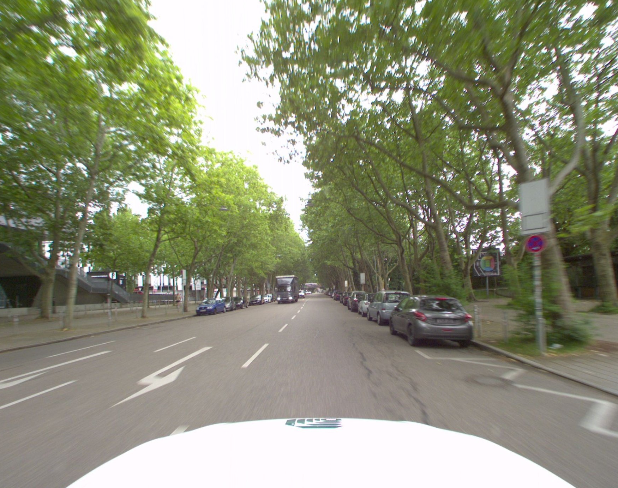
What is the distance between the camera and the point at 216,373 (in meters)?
6.14

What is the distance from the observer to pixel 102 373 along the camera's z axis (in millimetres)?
6508

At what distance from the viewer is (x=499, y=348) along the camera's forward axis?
331 inches

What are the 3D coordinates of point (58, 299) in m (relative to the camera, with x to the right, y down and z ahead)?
(-26.33, 5.79, 35.49)

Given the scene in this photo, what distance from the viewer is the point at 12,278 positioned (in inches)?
1304

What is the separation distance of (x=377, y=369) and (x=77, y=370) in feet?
20.5

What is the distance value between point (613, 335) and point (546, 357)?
3610mm

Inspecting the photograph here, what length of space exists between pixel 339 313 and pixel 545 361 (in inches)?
650

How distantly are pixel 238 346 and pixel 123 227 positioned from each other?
2903 cm

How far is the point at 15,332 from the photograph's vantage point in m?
16.0

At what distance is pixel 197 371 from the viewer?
20.7 feet

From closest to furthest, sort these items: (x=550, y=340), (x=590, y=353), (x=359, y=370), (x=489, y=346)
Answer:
(x=359, y=370), (x=590, y=353), (x=550, y=340), (x=489, y=346)

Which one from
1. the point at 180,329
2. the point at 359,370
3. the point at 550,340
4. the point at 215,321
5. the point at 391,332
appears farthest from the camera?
the point at 215,321

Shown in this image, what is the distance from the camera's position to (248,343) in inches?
386

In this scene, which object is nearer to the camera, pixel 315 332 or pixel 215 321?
pixel 315 332

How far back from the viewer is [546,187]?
809 centimetres

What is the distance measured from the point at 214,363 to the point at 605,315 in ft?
51.0

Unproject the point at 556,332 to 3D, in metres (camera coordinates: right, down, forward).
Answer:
(6.08, 2.16, 8.20)

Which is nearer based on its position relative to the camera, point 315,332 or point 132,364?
point 132,364

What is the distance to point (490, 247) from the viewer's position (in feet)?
114

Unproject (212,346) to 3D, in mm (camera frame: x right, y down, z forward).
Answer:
(-2726, 2864, 9356)

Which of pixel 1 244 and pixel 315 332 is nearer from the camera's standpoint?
pixel 315 332

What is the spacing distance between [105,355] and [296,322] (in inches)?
359
